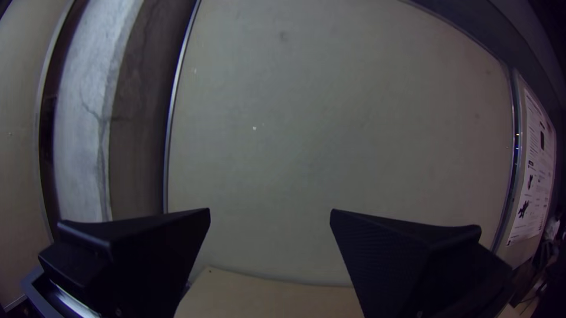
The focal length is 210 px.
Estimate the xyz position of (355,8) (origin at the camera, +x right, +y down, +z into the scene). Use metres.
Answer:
(0.316, -0.568, 0.545)

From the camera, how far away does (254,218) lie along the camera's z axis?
1.978 ft

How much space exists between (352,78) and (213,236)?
67.1 cm

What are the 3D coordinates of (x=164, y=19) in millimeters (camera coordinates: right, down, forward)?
(-347, -467, 475)

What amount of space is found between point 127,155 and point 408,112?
86.1 centimetres

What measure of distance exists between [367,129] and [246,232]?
0.485m

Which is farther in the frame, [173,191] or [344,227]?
[173,191]

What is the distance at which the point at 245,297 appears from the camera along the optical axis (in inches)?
19.52

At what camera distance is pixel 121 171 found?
1.480 ft

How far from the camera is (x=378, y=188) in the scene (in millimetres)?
554

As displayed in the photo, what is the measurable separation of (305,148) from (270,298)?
45.8 centimetres

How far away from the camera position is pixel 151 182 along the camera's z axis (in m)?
0.581

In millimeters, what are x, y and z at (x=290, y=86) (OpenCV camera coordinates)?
(60, -223, 580)

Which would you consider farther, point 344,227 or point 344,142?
point 344,142

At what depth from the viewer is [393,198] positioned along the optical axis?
1.794 ft

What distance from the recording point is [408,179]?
0.539m

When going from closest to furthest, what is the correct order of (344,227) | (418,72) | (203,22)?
(344,227)
(418,72)
(203,22)

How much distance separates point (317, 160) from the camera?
576 mm

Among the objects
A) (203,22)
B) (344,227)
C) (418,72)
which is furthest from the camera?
(203,22)

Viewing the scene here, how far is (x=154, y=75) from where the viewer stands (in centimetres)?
51.9

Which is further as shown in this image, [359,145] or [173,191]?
[173,191]

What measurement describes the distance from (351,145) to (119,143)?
0.651 metres

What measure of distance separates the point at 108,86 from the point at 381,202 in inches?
33.57
